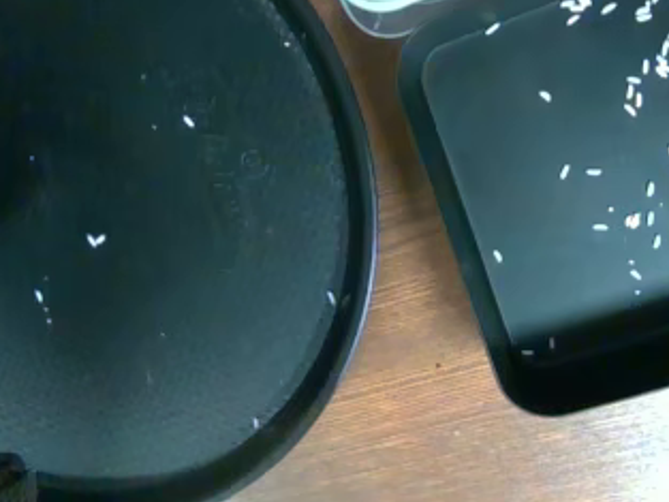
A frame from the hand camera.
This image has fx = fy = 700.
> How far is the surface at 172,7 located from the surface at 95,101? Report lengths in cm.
6.3 cm
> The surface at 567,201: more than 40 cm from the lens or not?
no
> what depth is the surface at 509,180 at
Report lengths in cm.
33.2 cm
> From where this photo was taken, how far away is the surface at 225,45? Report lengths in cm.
33.7 cm
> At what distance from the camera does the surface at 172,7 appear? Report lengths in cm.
33.7 cm
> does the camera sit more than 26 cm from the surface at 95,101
yes
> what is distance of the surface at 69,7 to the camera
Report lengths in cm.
34.6 cm
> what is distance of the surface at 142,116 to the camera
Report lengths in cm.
35.3 cm
